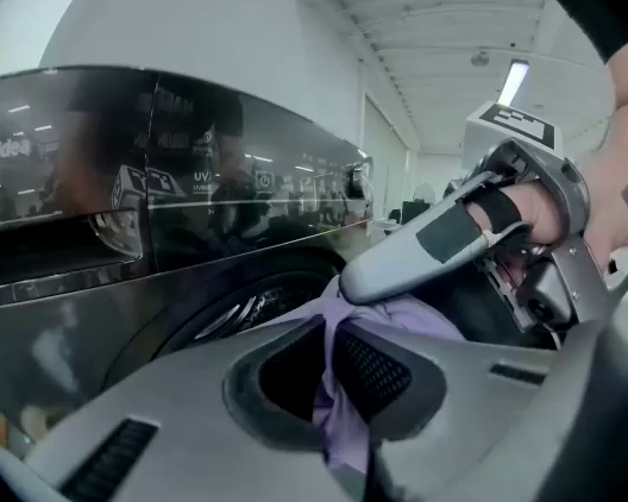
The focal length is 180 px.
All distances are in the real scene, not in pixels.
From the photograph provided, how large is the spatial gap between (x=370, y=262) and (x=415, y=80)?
126.73 inches

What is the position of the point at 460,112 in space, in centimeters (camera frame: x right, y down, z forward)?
(265.6, -244.6, 206.7)

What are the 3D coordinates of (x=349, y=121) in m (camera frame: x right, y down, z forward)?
(0.336, -1.262, 1.472)

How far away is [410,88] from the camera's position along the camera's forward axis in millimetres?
1898

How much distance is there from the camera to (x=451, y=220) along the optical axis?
76mm

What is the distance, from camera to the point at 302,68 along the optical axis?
884 millimetres

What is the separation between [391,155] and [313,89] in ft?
8.866

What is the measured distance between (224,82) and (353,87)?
4.733 ft

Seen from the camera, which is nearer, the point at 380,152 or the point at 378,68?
the point at 378,68

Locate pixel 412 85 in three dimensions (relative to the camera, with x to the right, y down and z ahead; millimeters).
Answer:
(1467, -2472, 1801)

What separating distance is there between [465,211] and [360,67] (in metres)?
2.423

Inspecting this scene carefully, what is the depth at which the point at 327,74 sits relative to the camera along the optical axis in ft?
3.501

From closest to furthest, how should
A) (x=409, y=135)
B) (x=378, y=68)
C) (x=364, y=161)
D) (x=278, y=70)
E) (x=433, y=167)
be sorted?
(x=364, y=161) → (x=278, y=70) → (x=378, y=68) → (x=409, y=135) → (x=433, y=167)

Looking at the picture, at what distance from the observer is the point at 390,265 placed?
0.293ft

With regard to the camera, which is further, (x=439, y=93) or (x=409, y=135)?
(x=409, y=135)

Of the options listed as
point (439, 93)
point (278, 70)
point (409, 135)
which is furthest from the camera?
point (409, 135)

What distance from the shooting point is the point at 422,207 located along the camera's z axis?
7.290 ft

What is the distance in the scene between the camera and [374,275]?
0.094 meters

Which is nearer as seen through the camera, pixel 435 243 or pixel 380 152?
pixel 435 243

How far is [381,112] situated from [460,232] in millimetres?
3288

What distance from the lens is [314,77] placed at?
98.9 cm

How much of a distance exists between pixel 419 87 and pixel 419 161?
10.395 feet

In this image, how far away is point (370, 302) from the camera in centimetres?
10.0
